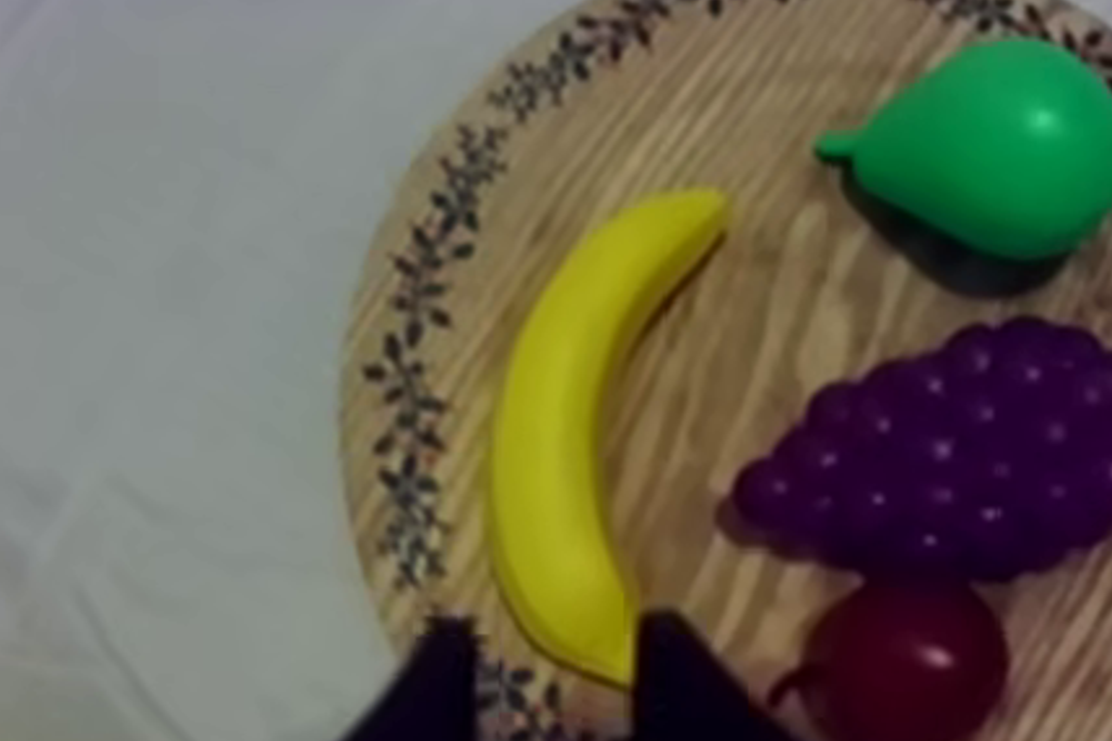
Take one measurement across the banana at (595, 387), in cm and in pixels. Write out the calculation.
Actual span ≈ 13.4 cm
Edge pixels: (541, 652), (634, 204)
Span in the image = √((634 − 541)² + (652 − 204)²) = 458 px
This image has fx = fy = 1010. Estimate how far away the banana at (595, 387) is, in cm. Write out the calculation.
Depth = focal length × actual span ÷ span in the image = 1010 × 13.4 ÷ 458 = 29.6 cm
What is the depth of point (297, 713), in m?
0.314
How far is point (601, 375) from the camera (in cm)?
28.7
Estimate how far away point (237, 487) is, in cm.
33.7
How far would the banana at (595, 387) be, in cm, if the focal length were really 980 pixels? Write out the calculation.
Depth = focal length × actual span ÷ span in the image = 980 × 13.4 ÷ 458 = 28.7 cm
